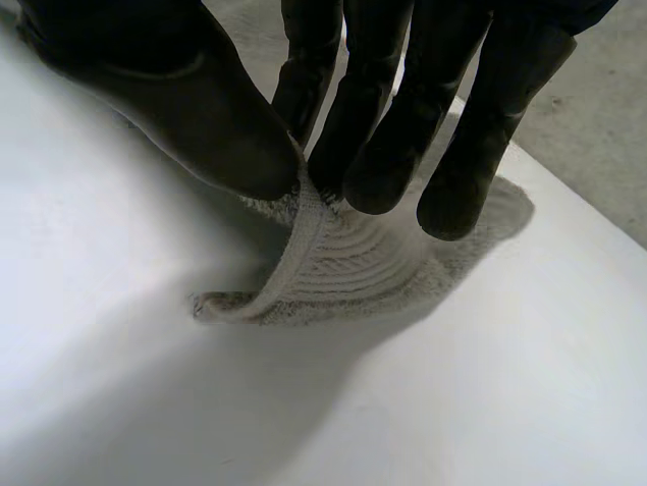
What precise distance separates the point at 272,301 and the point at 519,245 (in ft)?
0.887

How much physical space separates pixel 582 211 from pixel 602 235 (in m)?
0.048

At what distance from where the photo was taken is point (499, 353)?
0.250m

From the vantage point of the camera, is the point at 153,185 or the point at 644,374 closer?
the point at 153,185

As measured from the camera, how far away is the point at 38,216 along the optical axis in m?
0.174

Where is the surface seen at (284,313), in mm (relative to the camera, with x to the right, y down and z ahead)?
(-19, 35, 200)

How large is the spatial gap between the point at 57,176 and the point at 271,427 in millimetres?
154

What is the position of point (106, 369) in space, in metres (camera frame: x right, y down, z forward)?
(-0.080, 0.047, 0.147)

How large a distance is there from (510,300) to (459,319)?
0.068 meters

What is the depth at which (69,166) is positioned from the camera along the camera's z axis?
0.648ft

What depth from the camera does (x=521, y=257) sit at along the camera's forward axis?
353mm

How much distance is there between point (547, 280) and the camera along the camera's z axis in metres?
0.343

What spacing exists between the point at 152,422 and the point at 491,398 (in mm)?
176

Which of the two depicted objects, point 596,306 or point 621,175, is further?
point 621,175

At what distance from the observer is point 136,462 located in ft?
0.435

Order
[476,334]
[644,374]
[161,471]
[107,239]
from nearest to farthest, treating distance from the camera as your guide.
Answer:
[161,471]
[107,239]
[476,334]
[644,374]

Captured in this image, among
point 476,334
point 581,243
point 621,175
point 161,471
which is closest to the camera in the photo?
point 161,471

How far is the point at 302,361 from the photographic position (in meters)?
0.186

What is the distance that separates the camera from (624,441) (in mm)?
252

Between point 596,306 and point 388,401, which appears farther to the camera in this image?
point 596,306

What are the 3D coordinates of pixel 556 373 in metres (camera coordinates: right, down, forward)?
(0.153, 0.085, 0.263)

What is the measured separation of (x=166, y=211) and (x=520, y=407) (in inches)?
8.81

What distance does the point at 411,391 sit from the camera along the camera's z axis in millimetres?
202
